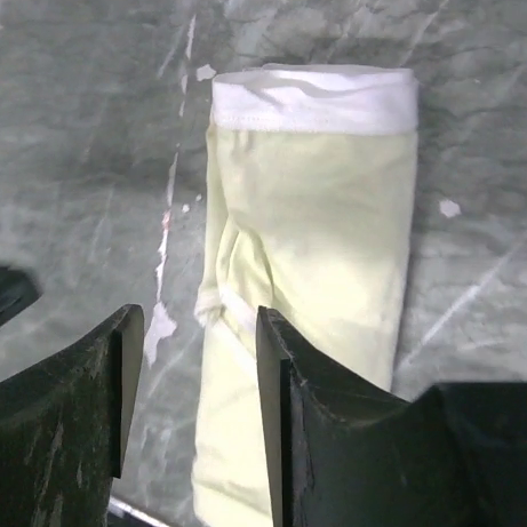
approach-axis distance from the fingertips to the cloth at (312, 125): 58 mm
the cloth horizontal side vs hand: right
